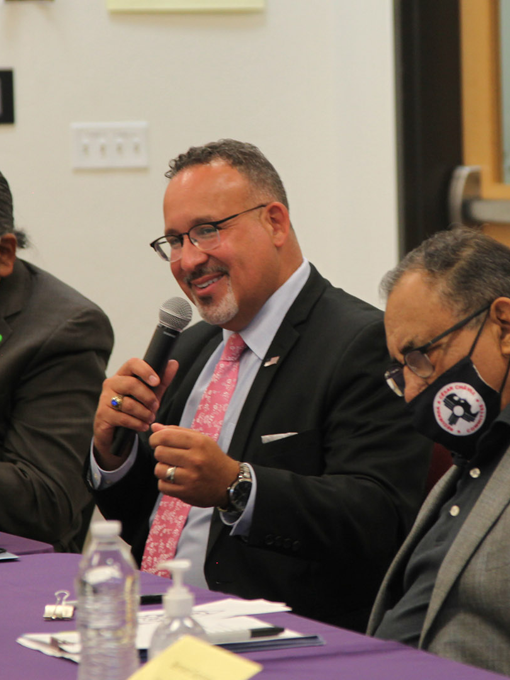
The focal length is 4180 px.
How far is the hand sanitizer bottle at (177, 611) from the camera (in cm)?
549.8
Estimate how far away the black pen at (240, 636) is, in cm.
621.6
